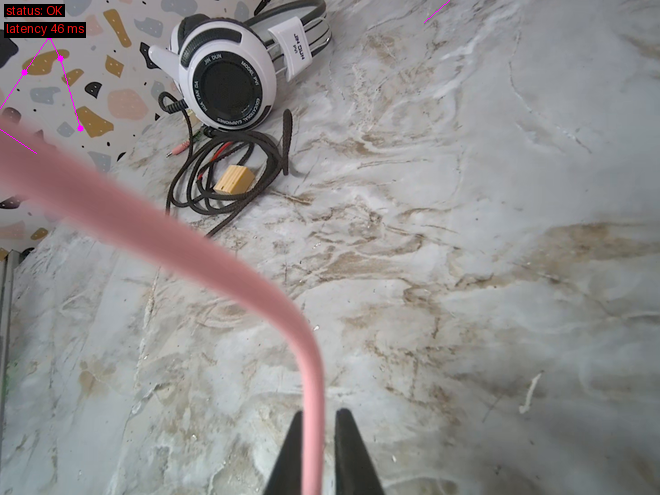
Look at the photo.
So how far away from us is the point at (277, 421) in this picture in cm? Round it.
17

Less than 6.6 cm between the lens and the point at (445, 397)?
no

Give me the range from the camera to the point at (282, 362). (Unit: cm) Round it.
19

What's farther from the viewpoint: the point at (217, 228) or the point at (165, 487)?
point at (217, 228)

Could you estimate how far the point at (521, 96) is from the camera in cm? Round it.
21

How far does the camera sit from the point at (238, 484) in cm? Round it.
16

